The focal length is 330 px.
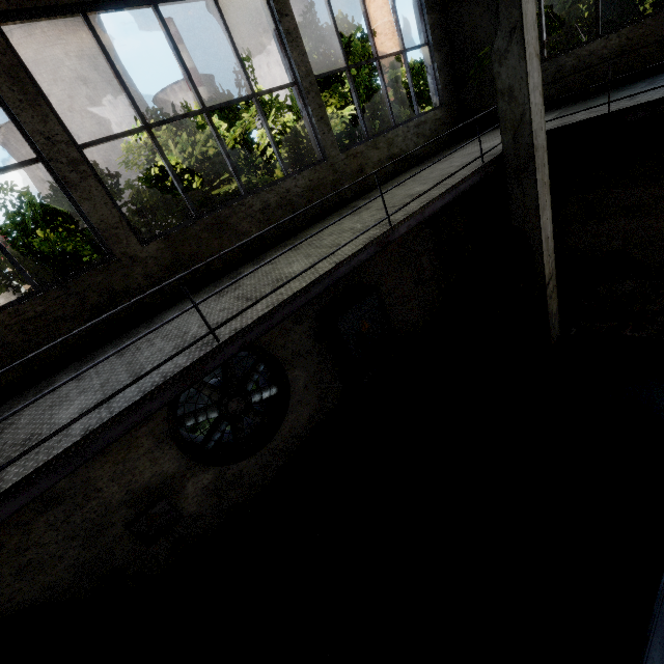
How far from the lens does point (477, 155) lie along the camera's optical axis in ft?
19.9

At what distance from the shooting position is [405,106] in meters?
17.8

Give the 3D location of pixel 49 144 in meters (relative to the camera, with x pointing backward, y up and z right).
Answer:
(-3.93, 2.22, -3.34)

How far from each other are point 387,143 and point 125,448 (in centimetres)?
759

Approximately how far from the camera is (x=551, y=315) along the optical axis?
6.59 m

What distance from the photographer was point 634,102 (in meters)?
4.89

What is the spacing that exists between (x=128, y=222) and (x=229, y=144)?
6.51 m

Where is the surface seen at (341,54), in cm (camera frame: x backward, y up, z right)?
(-632, 528, 19)

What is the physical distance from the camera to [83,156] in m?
4.19

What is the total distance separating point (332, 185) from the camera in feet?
21.3

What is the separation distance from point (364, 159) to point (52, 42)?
2936 inches

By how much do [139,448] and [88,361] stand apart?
1.65 m

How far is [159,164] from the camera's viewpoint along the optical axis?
10.1 meters

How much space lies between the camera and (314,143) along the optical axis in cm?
629

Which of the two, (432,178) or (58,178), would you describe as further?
(432,178)

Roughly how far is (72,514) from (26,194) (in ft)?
52.5

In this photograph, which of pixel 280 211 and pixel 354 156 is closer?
pixel 280 211

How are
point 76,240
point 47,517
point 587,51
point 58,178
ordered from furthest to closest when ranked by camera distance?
1. point 76,240
2. point 587,51
3. point 47,517
4. point 58,178

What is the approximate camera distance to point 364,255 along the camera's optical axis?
13.4ft

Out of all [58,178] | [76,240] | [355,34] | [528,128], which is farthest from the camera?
[355,34]

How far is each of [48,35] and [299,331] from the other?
76.4m

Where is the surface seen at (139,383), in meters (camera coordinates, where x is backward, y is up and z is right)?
(-2.92, -0.45, -1.69)

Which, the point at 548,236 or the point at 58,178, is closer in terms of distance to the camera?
the point at 58,178
